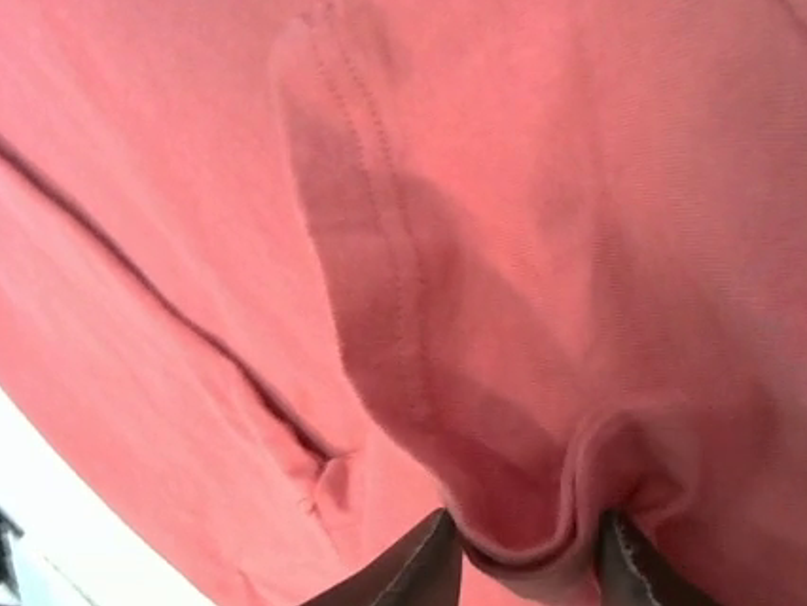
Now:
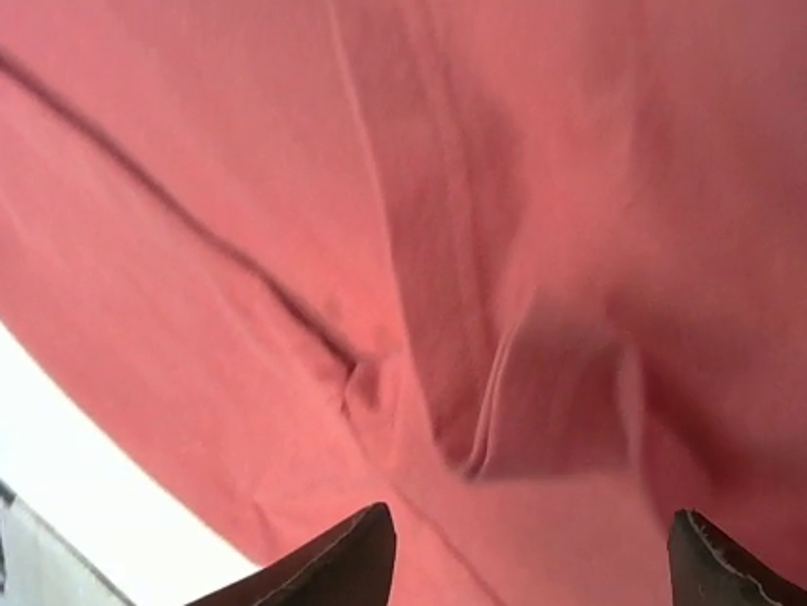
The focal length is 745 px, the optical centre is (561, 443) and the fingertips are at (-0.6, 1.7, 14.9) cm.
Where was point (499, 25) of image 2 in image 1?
[452, 153]
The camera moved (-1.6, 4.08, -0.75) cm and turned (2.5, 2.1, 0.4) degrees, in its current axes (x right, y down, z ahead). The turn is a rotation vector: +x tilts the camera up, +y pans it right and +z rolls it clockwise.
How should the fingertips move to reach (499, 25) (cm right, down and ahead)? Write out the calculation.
Match in image 1: (452, 153)
Lens distortion: small
With the camera's turn undone = (452, 153) rotated by (-2.5, -2.1, -0.4) degrees = (424, 189)
Parallax in y = 189 - 25 = 164 px
Pixels from centre = 189 - 443 = -254 px
Depth = (focal length * move down - pixels from centre * move ahead) / parallax = (745 * 4.08 - (-254) * (-0.75)) / 164 = (3039.6 - 190.5) / 164 = 2849.1 / 164 = 17.4 cm
Right of the camera = (x - centre x) * depth / focal length = (499 - 561) * 17.4 / 745 = -1.4 cm
Down from the camera = (y - centre y) * depth / focal length = (25 - 443) * 17.4 / 745 = -9.8 cm
From the fingertips = (right, down, depth) - fingertips = (-1.4, -9.8, 17.4) - (-0.6, 1.7, 14.9) = (-0.8, -11.5, 2.5) cm
If I closed now, would that point be between the fingertips? no
